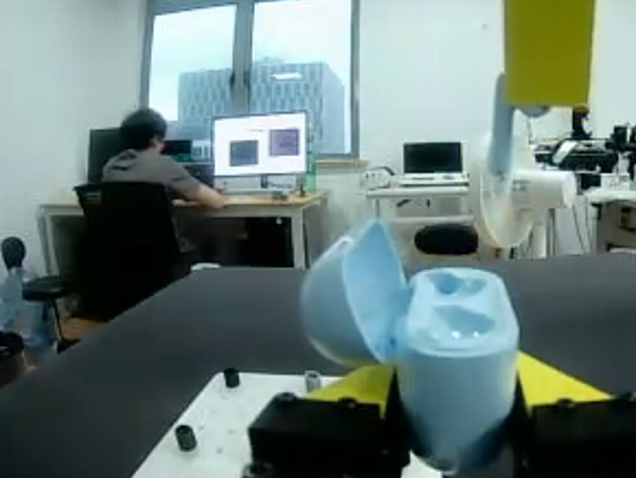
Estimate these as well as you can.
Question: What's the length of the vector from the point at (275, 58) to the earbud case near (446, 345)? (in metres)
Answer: It comes to 3.09 metres.

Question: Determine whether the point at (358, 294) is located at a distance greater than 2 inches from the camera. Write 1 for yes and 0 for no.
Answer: 1

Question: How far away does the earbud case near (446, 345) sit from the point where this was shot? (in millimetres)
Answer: Depth: 85 millimetres.

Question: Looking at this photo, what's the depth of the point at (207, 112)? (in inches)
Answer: 121 inches or so.

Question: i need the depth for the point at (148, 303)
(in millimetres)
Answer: It's 542 millimetres away.

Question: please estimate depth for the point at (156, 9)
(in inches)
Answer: About 120 inches from the camera.

